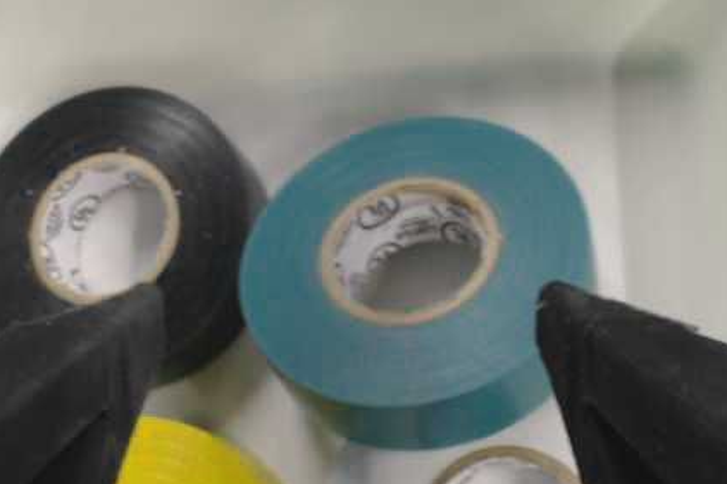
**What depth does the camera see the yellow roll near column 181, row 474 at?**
~0.232 m.

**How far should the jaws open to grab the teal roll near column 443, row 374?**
~0.068 m.

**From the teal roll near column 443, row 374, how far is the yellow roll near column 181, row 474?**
~0.065 m.

